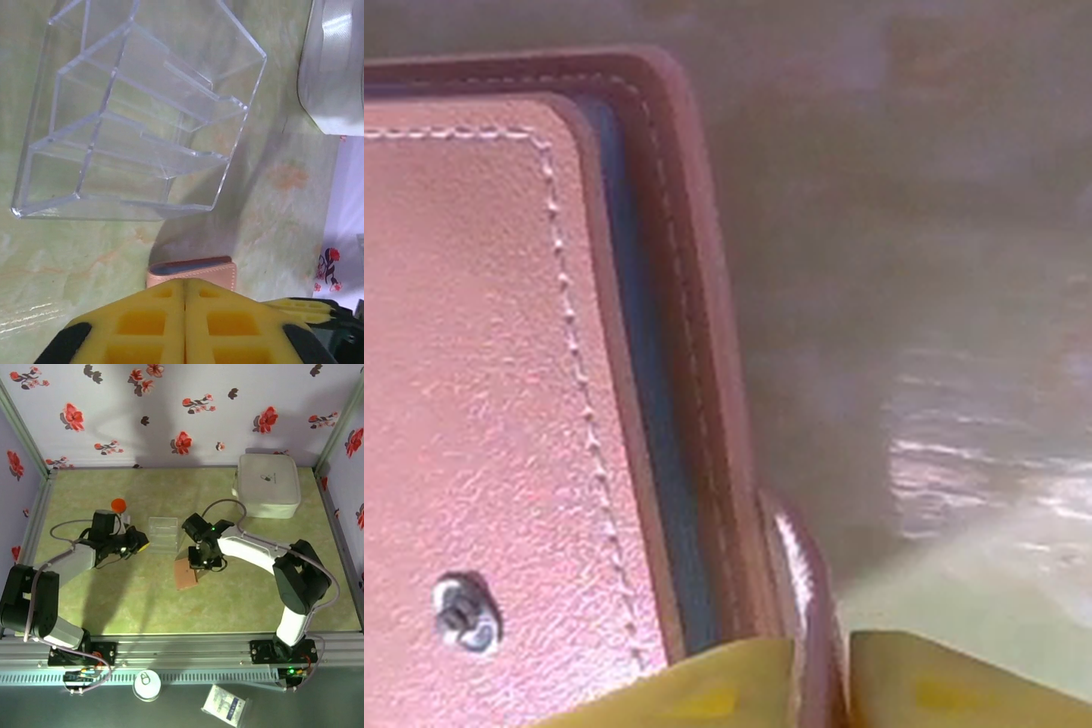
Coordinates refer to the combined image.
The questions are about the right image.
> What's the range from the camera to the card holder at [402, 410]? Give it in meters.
~0.129m
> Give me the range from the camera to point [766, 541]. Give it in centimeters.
~13.9cm
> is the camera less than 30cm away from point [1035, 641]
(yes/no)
yes
